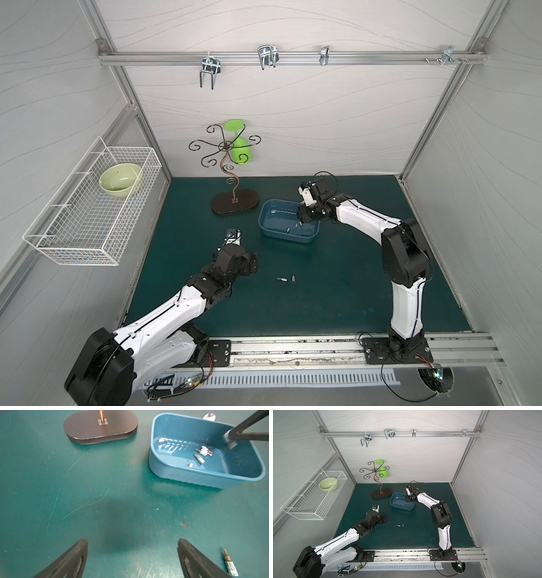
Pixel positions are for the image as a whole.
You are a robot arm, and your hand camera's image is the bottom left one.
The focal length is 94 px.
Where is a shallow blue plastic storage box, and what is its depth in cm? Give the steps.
Position in the image: (189, 478)
Edges: (202, 485), (213, 421)
Size in pixels = √((213 - 202)² + (485 - 421)²) = 65 px
True size ≈ 15.6 cm
Distance from the camera = focal length × true size / size in pixels = 94 × 15.6 / 65 = 22.6 cm
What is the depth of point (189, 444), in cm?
28.3
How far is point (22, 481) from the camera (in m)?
0.21
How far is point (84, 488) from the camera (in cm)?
21.2
